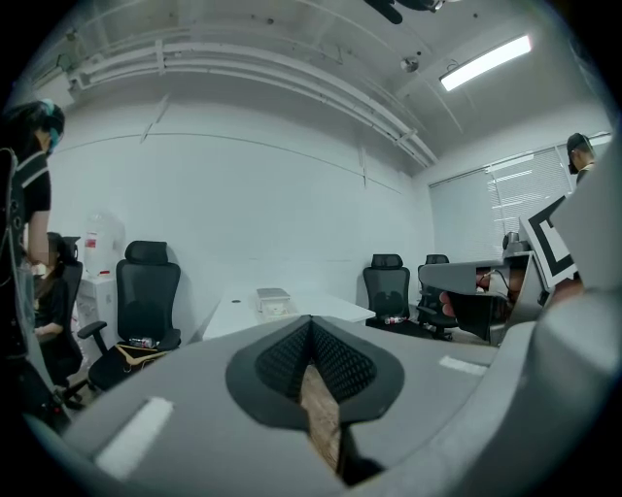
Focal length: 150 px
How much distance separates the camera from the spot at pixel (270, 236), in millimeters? 1191 mm.
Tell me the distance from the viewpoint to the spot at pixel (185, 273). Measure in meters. 0.881 m.
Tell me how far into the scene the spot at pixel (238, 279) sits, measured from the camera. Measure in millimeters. 1054 mm.
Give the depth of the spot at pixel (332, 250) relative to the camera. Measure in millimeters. 1443 mm.
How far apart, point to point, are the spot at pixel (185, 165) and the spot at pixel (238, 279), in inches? 41.8 in.
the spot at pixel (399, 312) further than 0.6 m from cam Yes.
